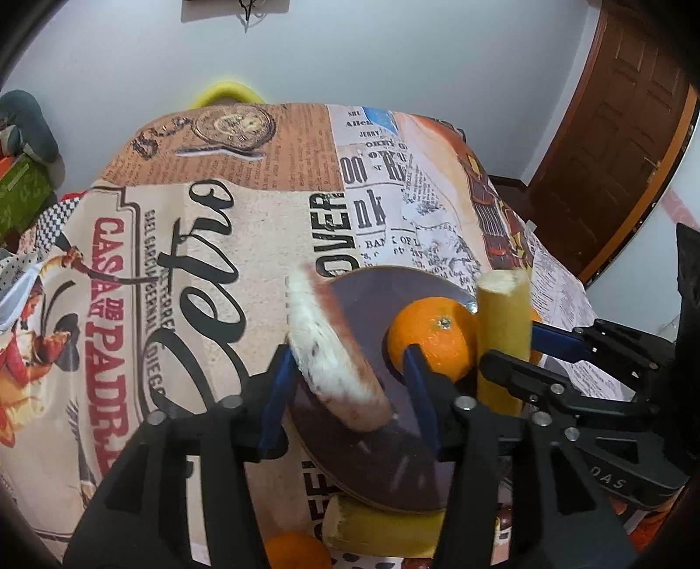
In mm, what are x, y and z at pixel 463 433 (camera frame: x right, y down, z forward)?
(32, 43, 63)

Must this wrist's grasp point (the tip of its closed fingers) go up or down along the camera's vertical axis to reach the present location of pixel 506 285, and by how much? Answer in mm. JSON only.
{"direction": "up", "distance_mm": 33}

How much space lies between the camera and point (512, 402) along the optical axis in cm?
12.8

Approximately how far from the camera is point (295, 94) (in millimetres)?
909

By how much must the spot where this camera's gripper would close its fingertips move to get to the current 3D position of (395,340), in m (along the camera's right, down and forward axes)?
(0.028, 0.002, 0.036)

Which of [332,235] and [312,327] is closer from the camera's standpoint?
[312,327]

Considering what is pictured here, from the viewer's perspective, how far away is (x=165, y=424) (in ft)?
0.192

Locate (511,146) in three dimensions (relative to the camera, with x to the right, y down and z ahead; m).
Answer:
(1.115, -0.945, 1.458)

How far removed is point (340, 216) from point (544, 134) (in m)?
2.103

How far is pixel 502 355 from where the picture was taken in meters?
0.119

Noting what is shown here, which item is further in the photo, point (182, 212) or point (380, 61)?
point (380, 61)

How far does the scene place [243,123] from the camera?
32.8 cm

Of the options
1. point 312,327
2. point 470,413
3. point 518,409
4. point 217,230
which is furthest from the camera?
point 217,230

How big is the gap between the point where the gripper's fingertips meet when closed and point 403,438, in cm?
7.7

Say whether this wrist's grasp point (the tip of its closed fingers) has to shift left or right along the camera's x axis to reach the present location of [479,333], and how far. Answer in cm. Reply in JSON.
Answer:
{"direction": "right", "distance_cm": 7.6}

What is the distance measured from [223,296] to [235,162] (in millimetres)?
185

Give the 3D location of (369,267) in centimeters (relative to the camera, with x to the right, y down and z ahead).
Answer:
(1.6, -1.2, 22.3)

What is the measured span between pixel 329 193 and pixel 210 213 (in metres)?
0.137

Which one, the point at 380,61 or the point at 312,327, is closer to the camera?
the point at 312,327

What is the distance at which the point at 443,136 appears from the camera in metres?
0.395

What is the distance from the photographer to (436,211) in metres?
0.301

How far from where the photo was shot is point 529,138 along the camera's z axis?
1431 millimetres

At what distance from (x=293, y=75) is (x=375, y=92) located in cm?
38.2

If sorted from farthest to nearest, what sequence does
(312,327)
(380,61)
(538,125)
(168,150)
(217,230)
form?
(538,125), (380,61), (168,150), (217,230), (312,327)

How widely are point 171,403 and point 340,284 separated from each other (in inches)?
5.93

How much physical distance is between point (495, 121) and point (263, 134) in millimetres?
1583

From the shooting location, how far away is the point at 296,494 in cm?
12.1
